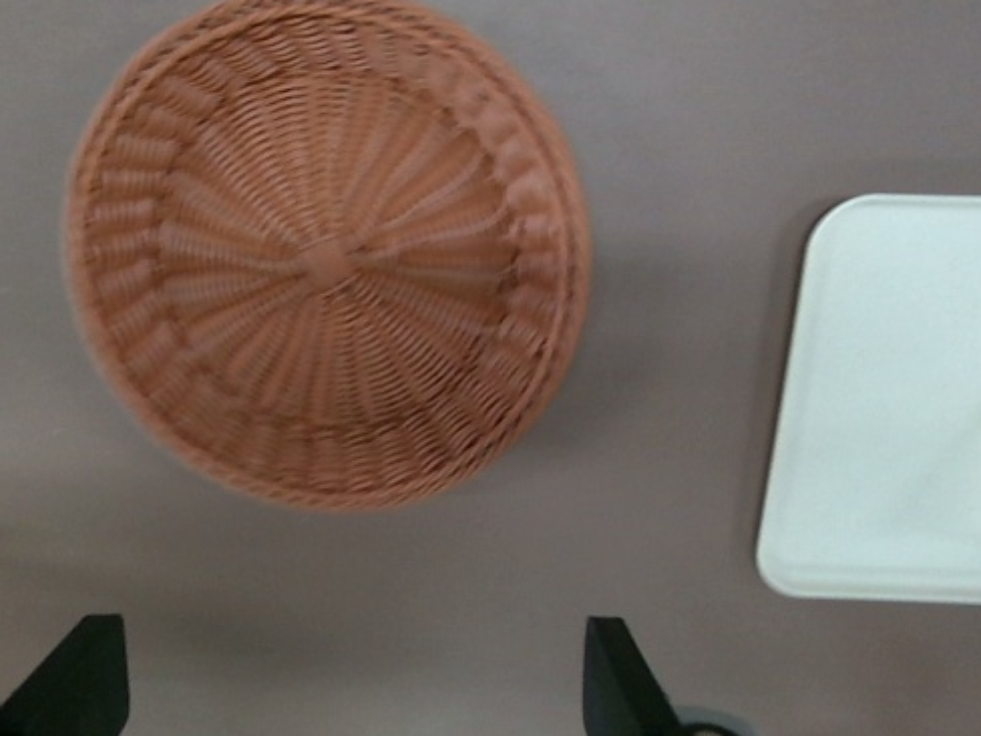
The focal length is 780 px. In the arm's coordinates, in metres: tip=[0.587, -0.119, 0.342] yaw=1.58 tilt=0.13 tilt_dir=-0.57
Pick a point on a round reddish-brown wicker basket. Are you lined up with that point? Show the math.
Round reddish-brown wicker basket: at (328, 248)
Going straight down, the gripper lands at: (434, 317)
Offset right in the image ≈ -0.064 m
Offset up in the image ≈ 0.044 m
Image right, in the arm's axes = (cos(yaw), sin(yaw)) = (cos(1.58), sin(1.58)) = (-0.009, 1.000)
Image up, in the arm's axes = (-sin(yaw), cos(yaw)) = (-1.000, -0.009)
Move = offset right * image right + offset up * image up = -0.064 * (-0.009, 1.000) + 0.044 * (-1.000, -0.009) = (-0.043, -0.064) m
New position = tip + move = (0.587, -0.119) + (-0.043, -0.064) = (0.544, -0.183) m
Length of the move = sqrt((-0.043)^2 + (-0.064)^2) = 0.077 m
Lined up (within 0.02 m)? 0.077 >= 0.02, so no
